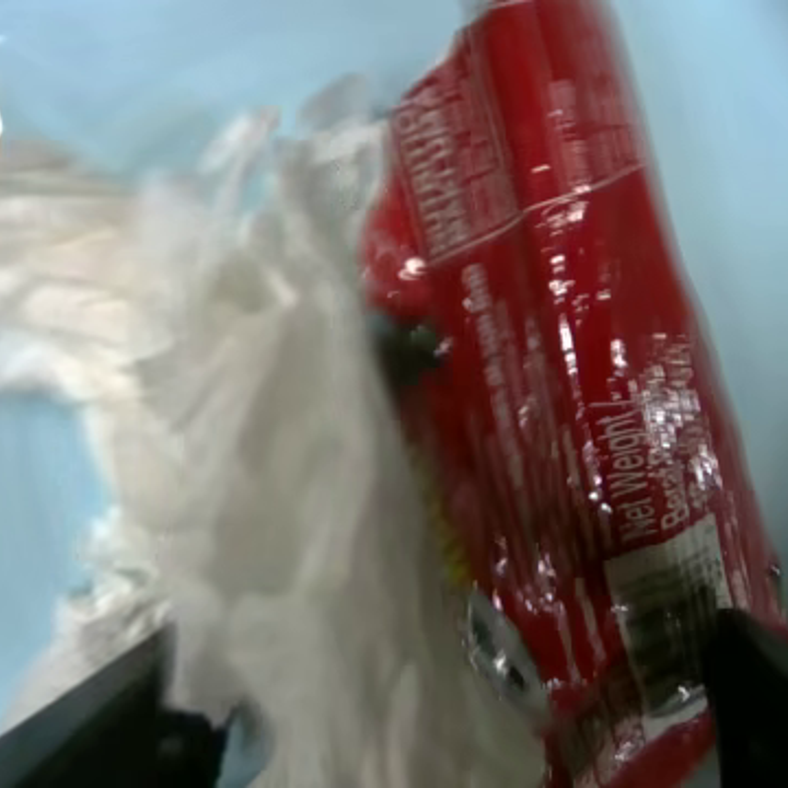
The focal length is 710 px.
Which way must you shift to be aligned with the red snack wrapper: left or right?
Right.
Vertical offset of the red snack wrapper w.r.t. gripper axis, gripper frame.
Up: 1.4 inches.
